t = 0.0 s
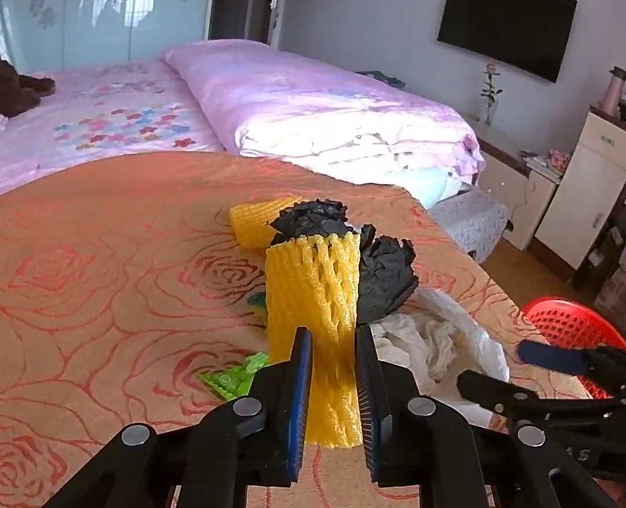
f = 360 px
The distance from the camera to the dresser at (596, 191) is 1163 mm.
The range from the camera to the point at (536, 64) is 1500 mm.
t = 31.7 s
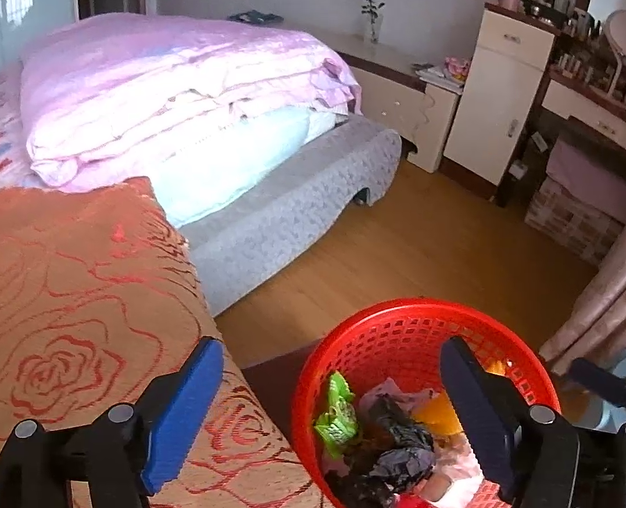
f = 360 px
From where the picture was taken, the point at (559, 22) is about 929 mm away.
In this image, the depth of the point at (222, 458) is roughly 147 mm.
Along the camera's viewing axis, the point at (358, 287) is 1010 mm out.
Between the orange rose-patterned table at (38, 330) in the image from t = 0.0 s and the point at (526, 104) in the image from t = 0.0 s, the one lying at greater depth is the point at (526, 104) in the image from t = 0.0 s.
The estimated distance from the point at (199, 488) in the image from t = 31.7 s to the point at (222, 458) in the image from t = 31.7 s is 20 mm.
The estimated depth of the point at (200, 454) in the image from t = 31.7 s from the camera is 147 mm.
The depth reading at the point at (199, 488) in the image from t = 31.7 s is 135 mm.
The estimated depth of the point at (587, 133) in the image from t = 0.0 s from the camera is 1118 mm.
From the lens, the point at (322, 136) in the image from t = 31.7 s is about 1004 mm away.
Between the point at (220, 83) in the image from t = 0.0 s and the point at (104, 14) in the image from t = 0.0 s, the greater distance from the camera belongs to the point at (104, 14) in the image from t = 0.0 s.
